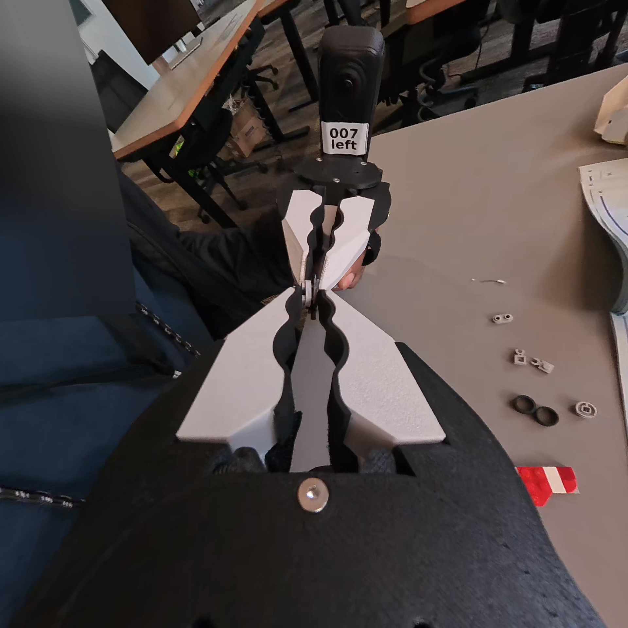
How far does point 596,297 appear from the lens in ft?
0.75

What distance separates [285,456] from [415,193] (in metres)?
0.37

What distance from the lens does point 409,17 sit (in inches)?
25.52

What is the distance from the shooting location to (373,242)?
0.21 m

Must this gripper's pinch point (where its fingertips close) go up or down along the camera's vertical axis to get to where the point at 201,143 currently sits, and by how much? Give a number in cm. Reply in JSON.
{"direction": "up", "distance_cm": 114.9}

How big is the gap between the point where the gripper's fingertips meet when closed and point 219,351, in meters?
0.08

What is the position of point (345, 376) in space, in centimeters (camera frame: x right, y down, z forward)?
(1.0, 1.9, 8.1)

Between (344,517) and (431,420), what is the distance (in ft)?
0.11

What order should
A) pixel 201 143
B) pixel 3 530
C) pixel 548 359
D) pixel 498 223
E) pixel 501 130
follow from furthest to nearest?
1. pixel 201 143
2. pixel 501 130
3. pixel 498 223
4. pixel 548 359
5. pixel 3 530

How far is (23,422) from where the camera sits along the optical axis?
0.503 feet

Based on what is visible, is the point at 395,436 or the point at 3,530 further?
the point at 3,530

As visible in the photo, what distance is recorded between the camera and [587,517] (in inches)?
7.02

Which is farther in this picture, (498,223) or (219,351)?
(498,223)

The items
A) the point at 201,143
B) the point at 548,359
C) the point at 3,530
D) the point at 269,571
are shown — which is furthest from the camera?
the point at 201,143

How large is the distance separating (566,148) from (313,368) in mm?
386

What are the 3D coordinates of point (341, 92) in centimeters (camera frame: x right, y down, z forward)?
(2.0, -16.2, 19.3)

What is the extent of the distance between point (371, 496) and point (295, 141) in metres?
2.55

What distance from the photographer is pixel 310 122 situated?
216.6cm

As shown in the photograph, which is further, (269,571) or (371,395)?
(371,395)

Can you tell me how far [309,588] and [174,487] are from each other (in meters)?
0.03

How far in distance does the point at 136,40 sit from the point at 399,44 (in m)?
1.58

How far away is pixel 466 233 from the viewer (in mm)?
308

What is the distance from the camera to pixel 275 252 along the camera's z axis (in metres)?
0.33

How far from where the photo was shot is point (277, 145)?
7.417 feet

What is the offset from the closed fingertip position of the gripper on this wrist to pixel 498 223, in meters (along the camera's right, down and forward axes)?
(0.210, -0.087, 0.144)

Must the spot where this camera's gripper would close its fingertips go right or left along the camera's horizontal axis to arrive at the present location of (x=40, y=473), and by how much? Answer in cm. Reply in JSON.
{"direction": "left", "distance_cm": 15.9}

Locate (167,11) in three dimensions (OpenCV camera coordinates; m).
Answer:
(-0.817, -1.693, 1.474)
